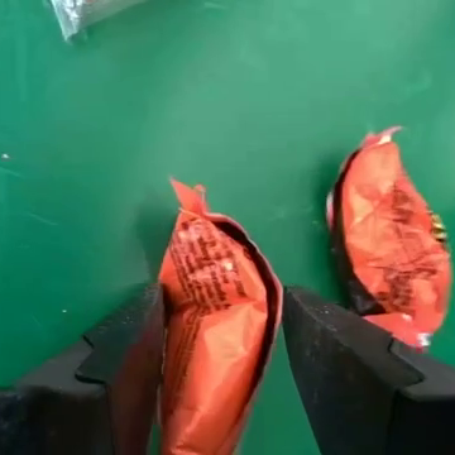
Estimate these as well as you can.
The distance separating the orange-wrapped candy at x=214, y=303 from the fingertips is 15 mm.
